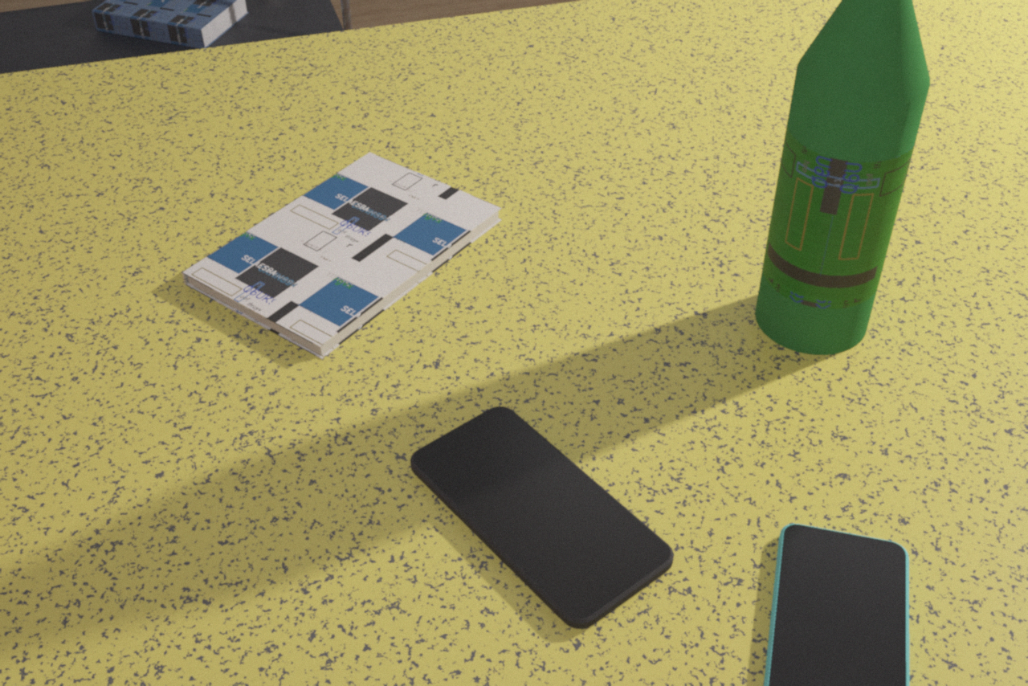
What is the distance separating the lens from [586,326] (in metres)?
0.784

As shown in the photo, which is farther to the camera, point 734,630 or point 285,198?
point 285,198

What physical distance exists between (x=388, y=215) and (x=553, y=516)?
31.5 centimetres

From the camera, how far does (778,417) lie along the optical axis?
2.350ft

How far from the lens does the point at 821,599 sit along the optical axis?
1.977ft

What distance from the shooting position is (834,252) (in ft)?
2.311

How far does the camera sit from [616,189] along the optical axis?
0.910m

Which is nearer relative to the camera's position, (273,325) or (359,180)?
(273,325)

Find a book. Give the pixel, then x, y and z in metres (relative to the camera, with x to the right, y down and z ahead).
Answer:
(342, 252), at (-0.125, -0.066, 0.830)

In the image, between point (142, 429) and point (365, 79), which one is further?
point (365, 79)

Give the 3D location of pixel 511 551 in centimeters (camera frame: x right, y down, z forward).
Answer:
(-0.1, 11.5, 62.8)

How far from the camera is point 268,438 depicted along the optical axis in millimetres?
705

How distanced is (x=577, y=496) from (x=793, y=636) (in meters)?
0.143

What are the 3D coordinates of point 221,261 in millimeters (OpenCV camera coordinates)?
(-211, -59, 823)

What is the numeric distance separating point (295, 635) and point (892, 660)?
12.03 inches

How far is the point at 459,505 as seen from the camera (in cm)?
65.3

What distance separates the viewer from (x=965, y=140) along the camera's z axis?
962mm

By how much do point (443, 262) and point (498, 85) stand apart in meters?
0.269
